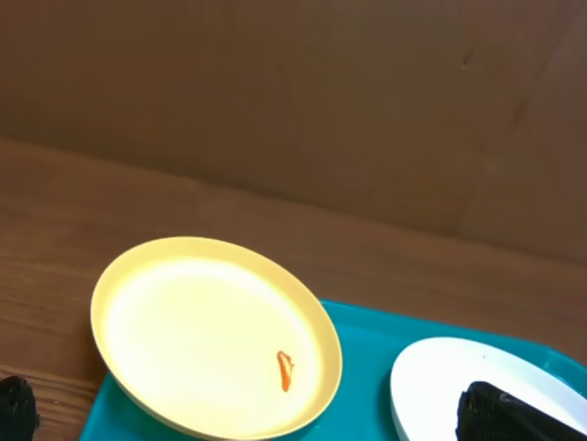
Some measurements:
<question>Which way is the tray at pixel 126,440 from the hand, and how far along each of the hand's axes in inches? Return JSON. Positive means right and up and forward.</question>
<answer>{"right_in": -2.8, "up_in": -5.7, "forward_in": 4.3}</answer>
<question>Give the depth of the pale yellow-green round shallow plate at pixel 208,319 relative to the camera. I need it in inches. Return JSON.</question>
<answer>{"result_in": 13.6}</answer>
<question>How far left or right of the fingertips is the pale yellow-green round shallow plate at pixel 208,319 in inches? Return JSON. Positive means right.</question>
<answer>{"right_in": -1.2}</answer>
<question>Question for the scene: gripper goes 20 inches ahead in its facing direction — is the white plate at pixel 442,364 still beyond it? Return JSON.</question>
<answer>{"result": false}</answer>
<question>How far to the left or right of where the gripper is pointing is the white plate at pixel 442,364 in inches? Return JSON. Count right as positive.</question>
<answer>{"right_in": 6.4}</answer>
